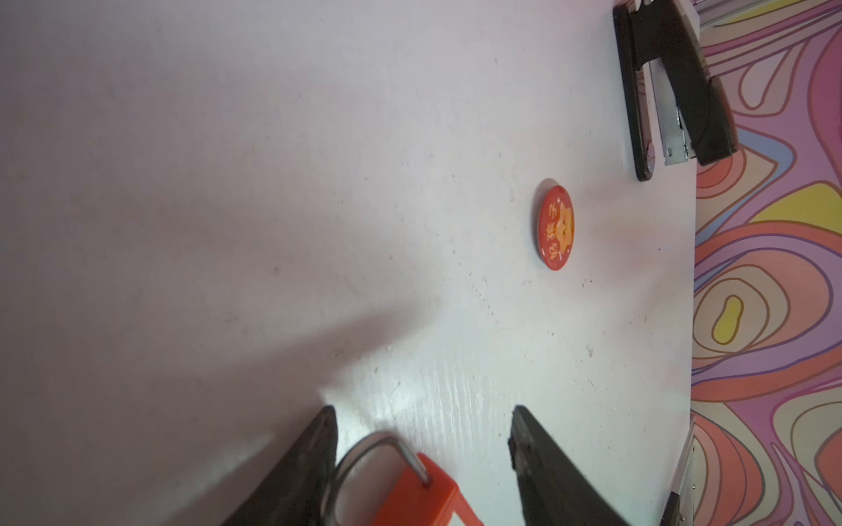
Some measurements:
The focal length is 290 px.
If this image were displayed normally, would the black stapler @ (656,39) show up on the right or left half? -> right
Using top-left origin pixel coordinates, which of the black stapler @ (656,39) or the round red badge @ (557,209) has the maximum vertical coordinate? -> the round red badge
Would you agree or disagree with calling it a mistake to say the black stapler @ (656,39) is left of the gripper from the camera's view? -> agree
